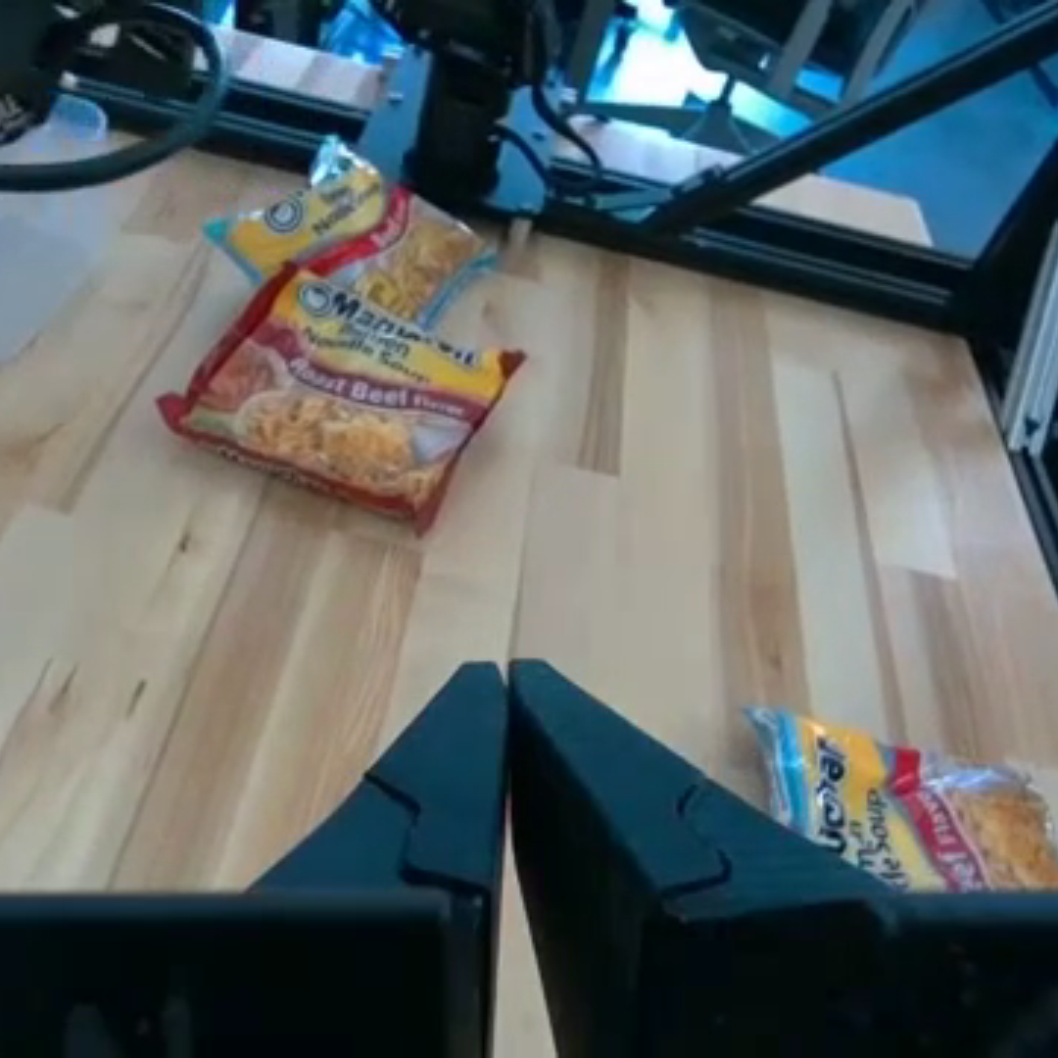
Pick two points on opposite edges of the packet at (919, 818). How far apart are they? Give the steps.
True span ≈ 10.4 cm
Edges: (772, 782), (1057, 853)
Apparent span = √((1057 - 772)² + (853 - 782)²) = 294 px
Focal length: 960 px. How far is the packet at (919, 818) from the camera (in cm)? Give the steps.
Depth = focal length · true span / apparent span = 960 · 10.4 / 294 = 34.0 cm
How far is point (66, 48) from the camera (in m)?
0.331
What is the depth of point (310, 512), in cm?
44.1
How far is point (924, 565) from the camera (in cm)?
48.4
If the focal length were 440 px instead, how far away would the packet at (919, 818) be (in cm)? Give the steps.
Depth = focal length · true span / apparent span = 440 · 10.4 / 294 = 15.6 cm
